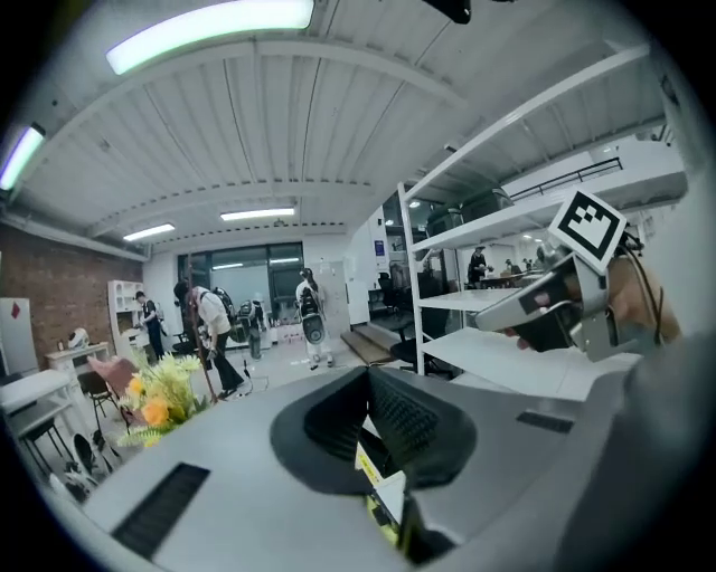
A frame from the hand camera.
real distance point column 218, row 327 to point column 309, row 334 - 1.24 metres
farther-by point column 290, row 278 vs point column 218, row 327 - 2.48 metres
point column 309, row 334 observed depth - 2.43 metres
